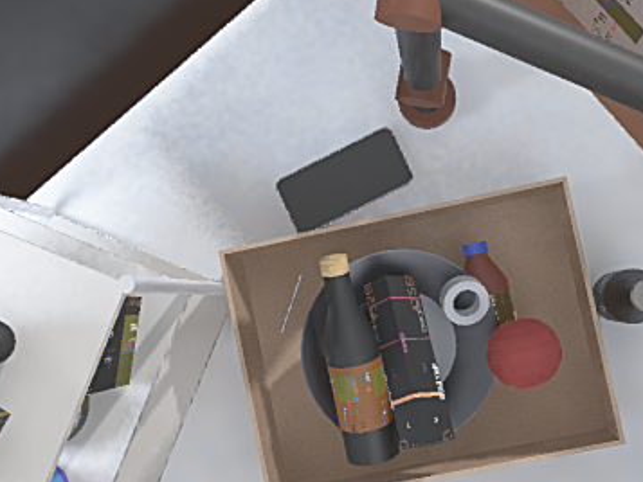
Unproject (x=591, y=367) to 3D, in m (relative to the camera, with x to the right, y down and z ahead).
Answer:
(0.323, 0.152, 1.372)

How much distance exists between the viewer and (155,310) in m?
1.189

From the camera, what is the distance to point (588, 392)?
53.97 inches

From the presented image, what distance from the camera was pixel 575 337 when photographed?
137.6 centimetres

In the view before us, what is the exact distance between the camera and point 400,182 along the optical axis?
1.406 meters

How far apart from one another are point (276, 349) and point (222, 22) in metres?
0.464

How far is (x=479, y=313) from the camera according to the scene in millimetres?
1302

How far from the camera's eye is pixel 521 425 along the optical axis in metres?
1.378

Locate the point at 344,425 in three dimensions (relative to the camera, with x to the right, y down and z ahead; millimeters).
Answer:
(26, 203, 1262)

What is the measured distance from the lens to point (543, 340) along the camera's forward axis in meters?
1.253

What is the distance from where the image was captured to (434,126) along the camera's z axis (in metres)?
1.398

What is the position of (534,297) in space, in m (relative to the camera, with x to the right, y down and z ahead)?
(0.256, 0.068, 1.384)

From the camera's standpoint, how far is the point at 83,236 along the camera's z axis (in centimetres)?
144.5
